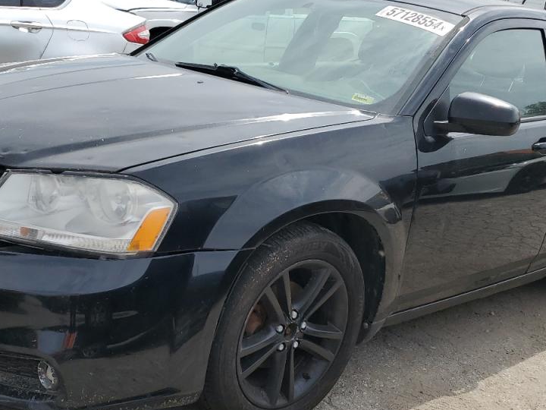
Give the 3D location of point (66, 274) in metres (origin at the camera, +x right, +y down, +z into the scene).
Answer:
(-0.57, 0.19, 2.23)

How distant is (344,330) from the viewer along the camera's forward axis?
301 centimetres

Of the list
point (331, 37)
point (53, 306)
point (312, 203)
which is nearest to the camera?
point (53, 306)

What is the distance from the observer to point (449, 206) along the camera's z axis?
3.27 meters

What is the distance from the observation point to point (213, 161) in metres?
2.50

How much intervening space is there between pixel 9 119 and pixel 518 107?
2.24 metres

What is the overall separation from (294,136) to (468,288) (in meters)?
1.33

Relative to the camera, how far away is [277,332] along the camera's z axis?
2.76 m

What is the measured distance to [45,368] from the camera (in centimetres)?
235

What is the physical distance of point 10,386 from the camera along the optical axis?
234cm

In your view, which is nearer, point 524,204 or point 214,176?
point 214,176

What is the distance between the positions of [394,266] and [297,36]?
117cm

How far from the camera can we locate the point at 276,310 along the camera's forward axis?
273 cm

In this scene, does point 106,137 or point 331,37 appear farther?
point 331,37

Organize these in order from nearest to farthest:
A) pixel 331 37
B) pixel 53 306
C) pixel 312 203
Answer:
1. pixel 53 306
2. pixel 312 203
3. pixel 331 37

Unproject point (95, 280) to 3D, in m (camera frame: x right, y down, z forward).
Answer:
(-0.49, 0.21, 2.24)

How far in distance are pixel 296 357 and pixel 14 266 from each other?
3.77 ft

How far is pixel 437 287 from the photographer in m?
3.45

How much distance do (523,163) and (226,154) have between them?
161cm

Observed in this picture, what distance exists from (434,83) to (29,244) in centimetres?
172

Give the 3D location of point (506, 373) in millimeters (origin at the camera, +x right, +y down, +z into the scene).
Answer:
(1058, 766, 3774)

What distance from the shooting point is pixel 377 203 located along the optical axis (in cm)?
294
